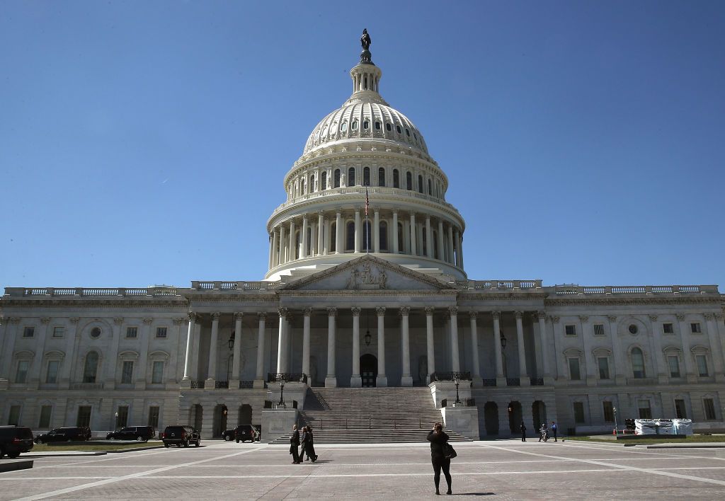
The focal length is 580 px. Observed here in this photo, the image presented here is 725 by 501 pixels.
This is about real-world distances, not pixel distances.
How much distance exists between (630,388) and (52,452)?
53.9 meters

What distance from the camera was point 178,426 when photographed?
40.2 metres

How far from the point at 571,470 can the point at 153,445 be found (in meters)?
30.1

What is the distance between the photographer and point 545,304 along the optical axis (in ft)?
208

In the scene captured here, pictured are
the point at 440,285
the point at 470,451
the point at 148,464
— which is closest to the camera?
the point at 148,464

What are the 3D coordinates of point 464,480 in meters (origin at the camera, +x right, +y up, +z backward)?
(3.05, -6.89, -17.48)

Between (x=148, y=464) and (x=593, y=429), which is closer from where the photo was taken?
(x=148, y=464)

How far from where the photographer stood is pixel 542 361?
59.7 metres

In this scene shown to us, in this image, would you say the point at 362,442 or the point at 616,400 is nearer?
the point at 362,442

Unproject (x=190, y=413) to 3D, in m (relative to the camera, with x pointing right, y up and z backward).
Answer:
(-16.76, -15.93, -56.91)

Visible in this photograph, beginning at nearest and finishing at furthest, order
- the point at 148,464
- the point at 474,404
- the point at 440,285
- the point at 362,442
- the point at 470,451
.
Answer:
the point at 148,464, the point at 470,451, the point at 362,442, the point at 474,404, the point at 440,285

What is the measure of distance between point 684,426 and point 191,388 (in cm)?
4289

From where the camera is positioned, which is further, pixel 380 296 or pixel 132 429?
pixel 380 296

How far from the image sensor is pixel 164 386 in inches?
2432

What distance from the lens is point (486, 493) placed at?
1455 centimetres

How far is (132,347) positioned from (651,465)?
55222 mm

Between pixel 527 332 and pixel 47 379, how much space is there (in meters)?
52.0

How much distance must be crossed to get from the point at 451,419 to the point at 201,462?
24.7 metres

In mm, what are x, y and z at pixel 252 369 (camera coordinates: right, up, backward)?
(-11926, -12923, -63156)

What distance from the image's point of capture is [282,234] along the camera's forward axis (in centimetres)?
7925

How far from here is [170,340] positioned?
6331 cm

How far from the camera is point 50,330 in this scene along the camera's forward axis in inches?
2507

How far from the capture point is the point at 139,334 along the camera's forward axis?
63.5 meters
